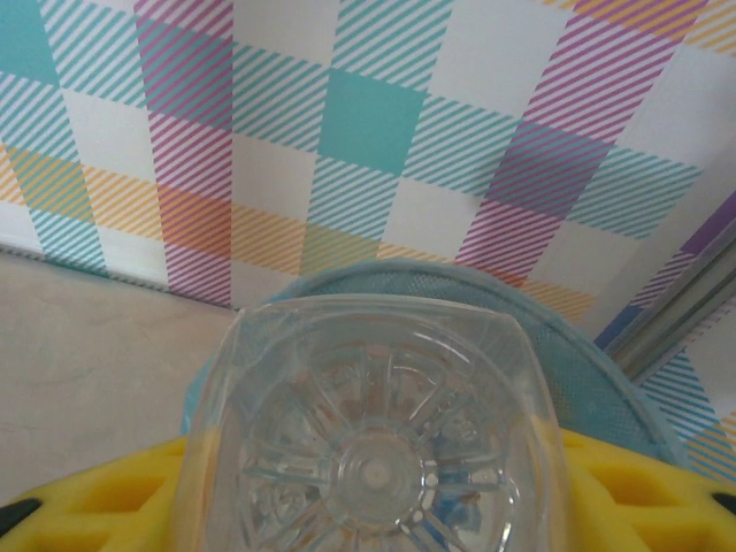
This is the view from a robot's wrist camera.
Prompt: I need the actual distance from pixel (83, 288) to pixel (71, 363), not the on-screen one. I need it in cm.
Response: 11.9

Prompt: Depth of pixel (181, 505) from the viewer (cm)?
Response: 6.5

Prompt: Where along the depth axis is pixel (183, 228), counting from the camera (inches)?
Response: 21.6

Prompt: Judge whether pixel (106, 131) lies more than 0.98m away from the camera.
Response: No.

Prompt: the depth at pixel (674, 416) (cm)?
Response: 49.4

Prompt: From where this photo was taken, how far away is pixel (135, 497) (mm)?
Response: 71

